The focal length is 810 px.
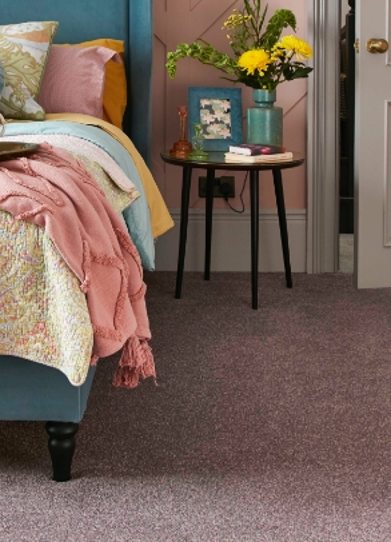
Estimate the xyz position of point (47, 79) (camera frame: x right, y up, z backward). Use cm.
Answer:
(-56, 73, -302)

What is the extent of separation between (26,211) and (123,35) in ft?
6.92

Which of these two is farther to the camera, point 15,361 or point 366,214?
point 366,214

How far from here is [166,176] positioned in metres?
3.57

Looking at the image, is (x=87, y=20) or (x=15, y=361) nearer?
(x=15, y=361)

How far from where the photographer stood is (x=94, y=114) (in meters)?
3.06

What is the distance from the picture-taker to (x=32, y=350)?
1.48 metres

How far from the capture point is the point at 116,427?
191 centimetres

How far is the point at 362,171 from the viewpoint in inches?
132

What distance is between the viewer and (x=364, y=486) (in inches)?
64.7

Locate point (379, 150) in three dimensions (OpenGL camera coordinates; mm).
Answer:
(756, 497, -3326)

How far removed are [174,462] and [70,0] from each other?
7.36 feet

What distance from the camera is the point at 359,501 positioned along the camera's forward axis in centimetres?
159

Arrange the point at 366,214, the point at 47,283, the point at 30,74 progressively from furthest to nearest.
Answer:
the point at 366,214 > the point at 30,74 > the point at 47,283

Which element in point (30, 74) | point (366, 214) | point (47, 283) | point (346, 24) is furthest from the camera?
point (346, 24)

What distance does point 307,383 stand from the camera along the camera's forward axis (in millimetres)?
2222

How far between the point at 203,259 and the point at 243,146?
696mm

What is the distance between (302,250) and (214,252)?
1.28 feet

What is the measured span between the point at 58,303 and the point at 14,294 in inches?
3.4

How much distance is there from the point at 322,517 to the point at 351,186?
4.02m

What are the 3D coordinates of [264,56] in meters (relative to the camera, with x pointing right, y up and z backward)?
(0.27, 0.83, -3.09)

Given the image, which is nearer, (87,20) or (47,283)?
(47,283)

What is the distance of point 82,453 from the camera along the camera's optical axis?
1.78 m
